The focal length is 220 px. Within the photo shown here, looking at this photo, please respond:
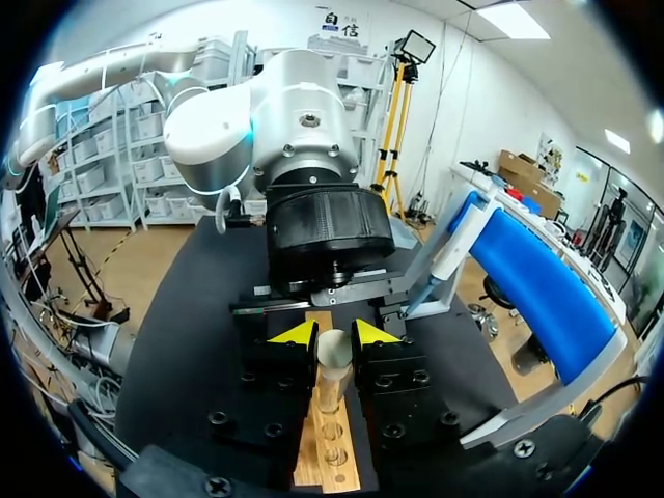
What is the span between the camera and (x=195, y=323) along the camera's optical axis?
12.64 inches

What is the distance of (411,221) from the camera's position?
2533mm

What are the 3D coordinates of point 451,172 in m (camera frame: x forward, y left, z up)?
(2.190, -1.333, 0.809)

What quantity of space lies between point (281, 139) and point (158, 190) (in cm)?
248.8

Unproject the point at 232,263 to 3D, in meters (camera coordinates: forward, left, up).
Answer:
(0.474, 0.244, -0.048)

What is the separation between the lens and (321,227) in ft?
0.31

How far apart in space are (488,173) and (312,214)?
7.589ft

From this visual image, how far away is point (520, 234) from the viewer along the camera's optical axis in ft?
0.57

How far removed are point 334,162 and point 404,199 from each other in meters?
2.58

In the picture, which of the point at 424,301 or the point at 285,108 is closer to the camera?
the point at 285,108

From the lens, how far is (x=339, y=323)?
378 millimetres

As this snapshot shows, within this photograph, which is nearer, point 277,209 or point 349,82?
point 277,209

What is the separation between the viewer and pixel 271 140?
0.511 ft

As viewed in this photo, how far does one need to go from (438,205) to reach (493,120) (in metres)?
1.53

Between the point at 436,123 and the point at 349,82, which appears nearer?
the point at 349,82

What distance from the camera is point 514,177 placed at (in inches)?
87.06

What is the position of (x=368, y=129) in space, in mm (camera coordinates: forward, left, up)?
(1929, -316, 1113)

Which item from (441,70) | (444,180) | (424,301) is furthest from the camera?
(444,180)

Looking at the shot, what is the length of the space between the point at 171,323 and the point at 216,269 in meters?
0.17

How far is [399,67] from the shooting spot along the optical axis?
3.825 ft

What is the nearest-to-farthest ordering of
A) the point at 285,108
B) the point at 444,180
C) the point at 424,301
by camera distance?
1. the point at 285,108
2. the point at 424,301
3. the point at 444,180

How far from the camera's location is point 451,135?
2.17 m

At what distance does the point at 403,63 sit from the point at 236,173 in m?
1.63
